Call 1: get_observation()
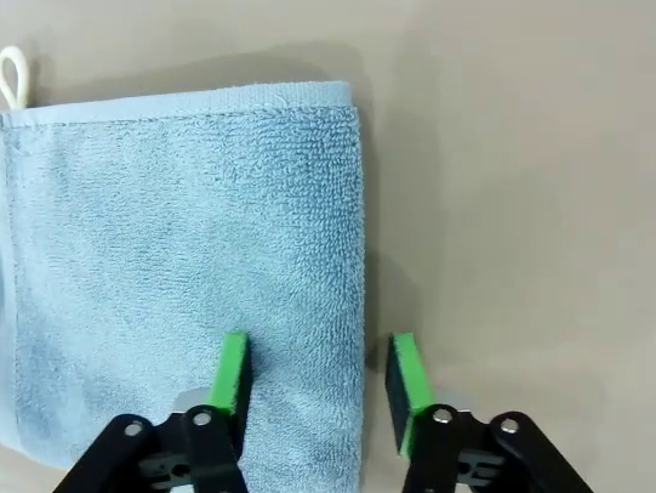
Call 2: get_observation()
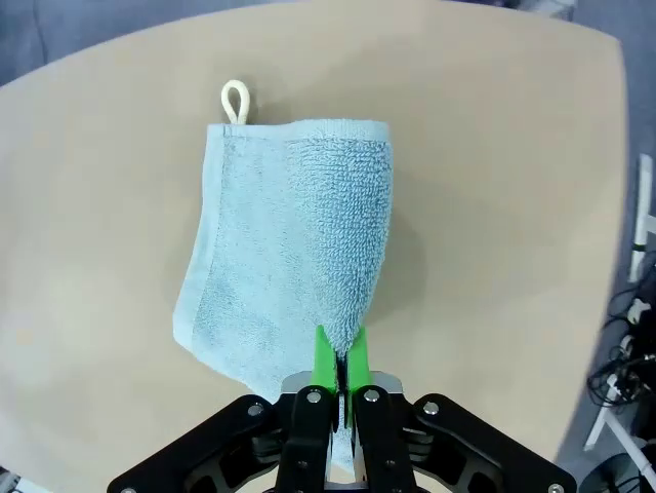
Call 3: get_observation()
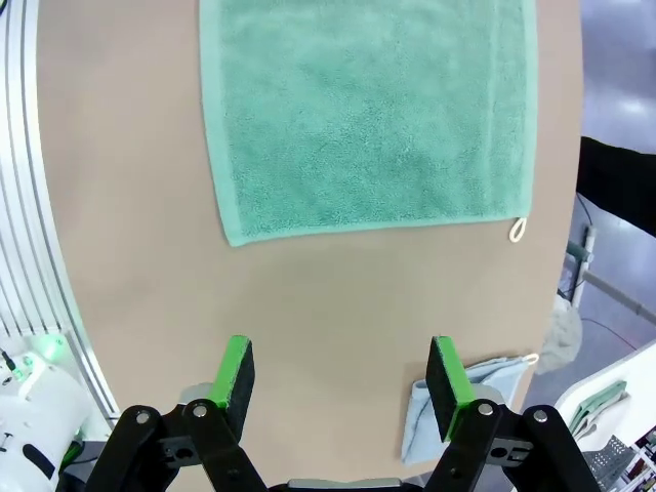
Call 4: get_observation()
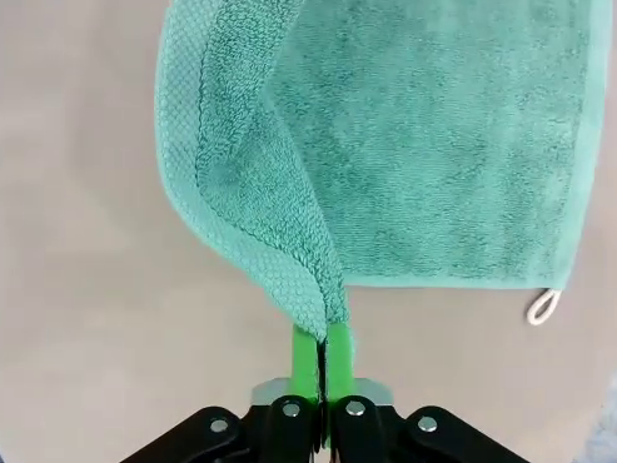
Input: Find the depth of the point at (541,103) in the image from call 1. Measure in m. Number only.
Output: 0.123
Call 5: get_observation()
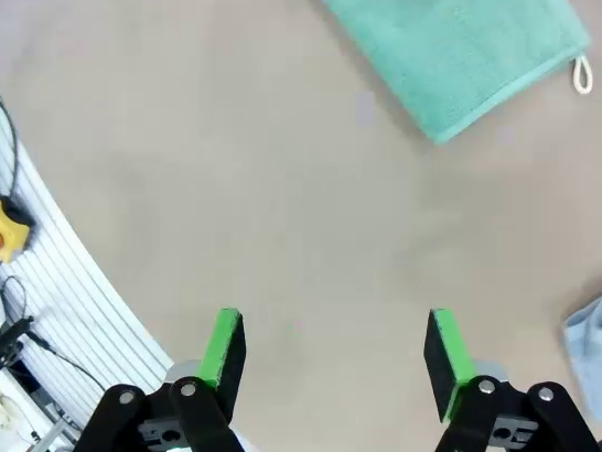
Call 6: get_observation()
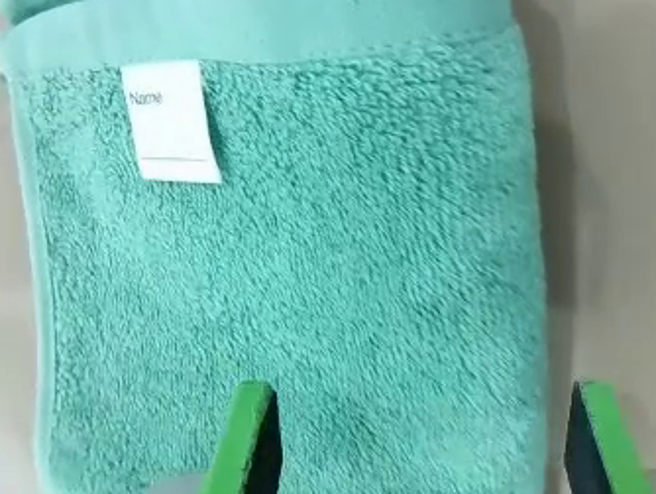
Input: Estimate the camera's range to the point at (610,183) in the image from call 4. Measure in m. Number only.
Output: 0.266
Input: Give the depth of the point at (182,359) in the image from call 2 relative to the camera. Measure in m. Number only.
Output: 0.300
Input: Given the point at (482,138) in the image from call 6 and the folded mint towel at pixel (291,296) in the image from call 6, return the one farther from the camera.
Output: folded mint towel at pixel (291,296) in the image from call 6
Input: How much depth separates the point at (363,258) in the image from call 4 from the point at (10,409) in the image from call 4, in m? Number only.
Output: 0.053
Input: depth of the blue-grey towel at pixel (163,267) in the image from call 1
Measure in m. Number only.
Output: 0.144
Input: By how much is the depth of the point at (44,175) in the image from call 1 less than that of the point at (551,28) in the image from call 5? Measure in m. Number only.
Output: 0.101
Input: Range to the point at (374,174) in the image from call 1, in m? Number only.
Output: 0.141
